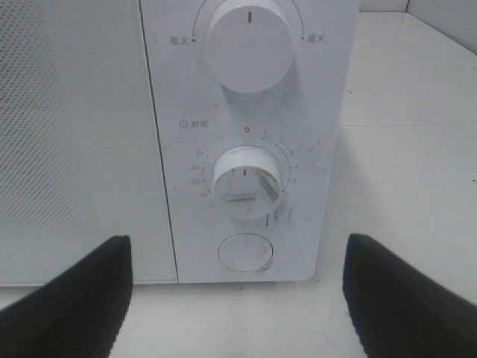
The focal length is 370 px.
[request] Would a ruler show the round button as wider than 2 centimeters?
(A) No
(B) Yes
[reply] B
[request] Please tell me the depth of the power knob at (250, 45) as seen from the camera.
(A) 41.6 centimeters
(B) 25.1 centimeters
(C) 15.2 centimeters
(D) 68.9 centimeters
[reply] C
[request] Compare the timer knob at (246, 177) with the round button: which one is closer to the camera?
(A) the round button
(B) the timer knob
[reply] B
[request] Straight-line distance, the power knob at (250, 45) to the timer knob at (246, 177)?
(A) 14.8 centimeters
(B) 6.6 centimeters
(C) 9.8 centimeters
(D) 4.4 centimeters
[reply] B
